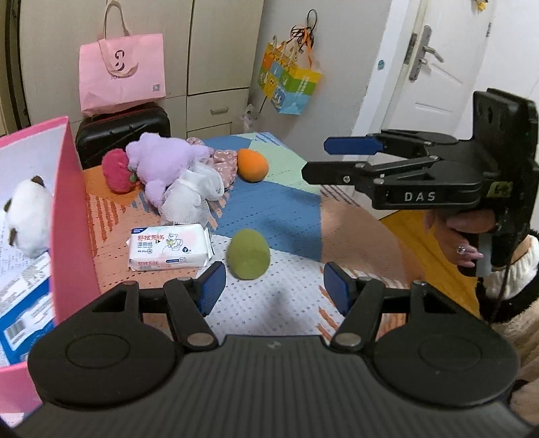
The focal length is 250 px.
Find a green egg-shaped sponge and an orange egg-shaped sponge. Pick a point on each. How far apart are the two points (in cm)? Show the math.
Green egg-shaped sponge: pixel (248, 253), depth ≈ 23.0 cm
Orange egg-shaped sponge: pixel (253, 165), depth ≈ 34.4 cm
Offset in the image plane ≈ 10.1 cm
Depth offset = 34.4 - 23.0 = 11.4 cm
Distance = √(offset in the image plane² + depth offset²) = √(10.1² + 11.4²) = 15.2 cm
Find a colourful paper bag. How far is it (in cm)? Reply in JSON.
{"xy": [290, 86], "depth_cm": 81.1}
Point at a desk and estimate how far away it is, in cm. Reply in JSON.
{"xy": [283, 216], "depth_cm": 32.2}
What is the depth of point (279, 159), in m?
0.426
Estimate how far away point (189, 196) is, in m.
0.258
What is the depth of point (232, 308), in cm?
21.7
